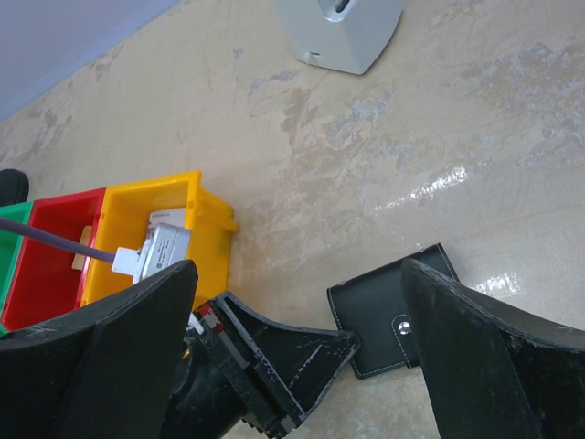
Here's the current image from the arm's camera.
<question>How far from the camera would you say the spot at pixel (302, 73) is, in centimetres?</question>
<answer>Looks like 42.1 centimetres.</answer>
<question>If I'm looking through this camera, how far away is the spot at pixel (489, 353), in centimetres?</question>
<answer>The depth is 8.1 centimetres.</answer>
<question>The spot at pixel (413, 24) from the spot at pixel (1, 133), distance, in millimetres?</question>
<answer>I get 745 millimetres.</answer>
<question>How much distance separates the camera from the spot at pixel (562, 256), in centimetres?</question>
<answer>It's roughly 26.7 centimetres from the lens.</answer>
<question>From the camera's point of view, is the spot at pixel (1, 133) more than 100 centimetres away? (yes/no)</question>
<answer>No.</answer>
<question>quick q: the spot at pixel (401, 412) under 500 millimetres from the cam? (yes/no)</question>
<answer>Yes.</answer>
